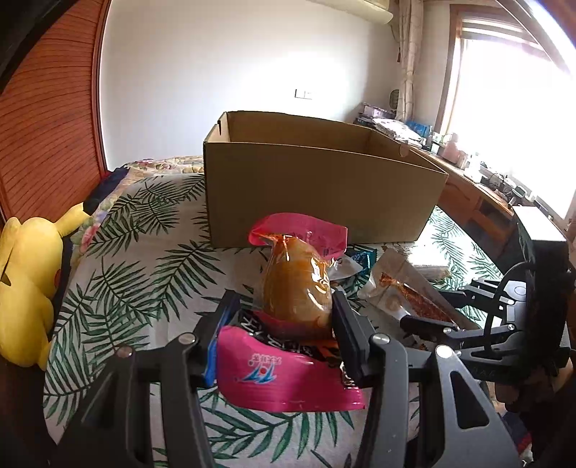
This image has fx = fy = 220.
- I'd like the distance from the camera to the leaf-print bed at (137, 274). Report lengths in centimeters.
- 19.7 cm
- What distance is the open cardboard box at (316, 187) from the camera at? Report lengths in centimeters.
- 21.5 cm
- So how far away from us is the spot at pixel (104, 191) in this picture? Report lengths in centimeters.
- 67.9 cm
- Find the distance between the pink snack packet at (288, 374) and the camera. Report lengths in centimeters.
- 7.8 cm
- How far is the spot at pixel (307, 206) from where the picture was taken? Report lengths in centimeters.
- 22.9 cm
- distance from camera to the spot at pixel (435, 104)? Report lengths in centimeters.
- 136.0 cm
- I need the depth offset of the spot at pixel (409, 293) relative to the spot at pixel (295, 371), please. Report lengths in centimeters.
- 11.2 cm
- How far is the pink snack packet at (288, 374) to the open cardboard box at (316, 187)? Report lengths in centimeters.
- 17.6 cm
